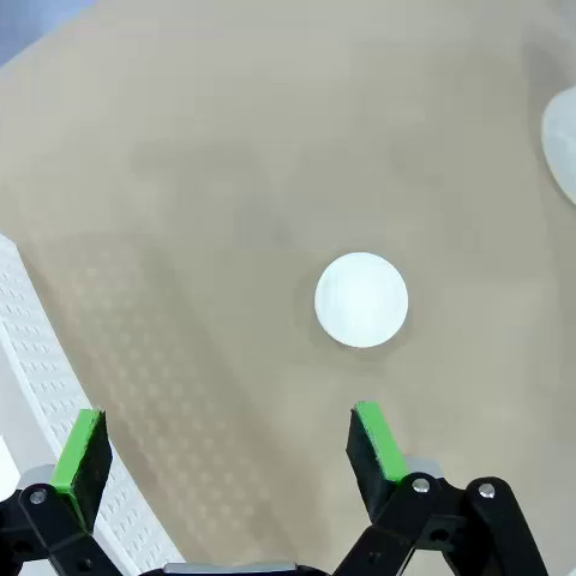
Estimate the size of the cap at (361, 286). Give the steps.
Real size: about 5.4 cm
Opposite edges: (361, 252), (361, 347)
Size in pixels = 347 - 252 = 95 px
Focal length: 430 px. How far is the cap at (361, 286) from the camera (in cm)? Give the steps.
Depth = focal length * real size / size in pixels = 430 * 5.4 / 95 = 24.4 cm
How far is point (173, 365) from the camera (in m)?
0.252
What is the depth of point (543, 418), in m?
0.225
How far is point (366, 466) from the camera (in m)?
0.111
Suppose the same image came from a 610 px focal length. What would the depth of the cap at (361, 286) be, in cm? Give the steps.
Depth = focal length * real size / size in pixels = 610 * 5.4 / 95 = 34.7 cm
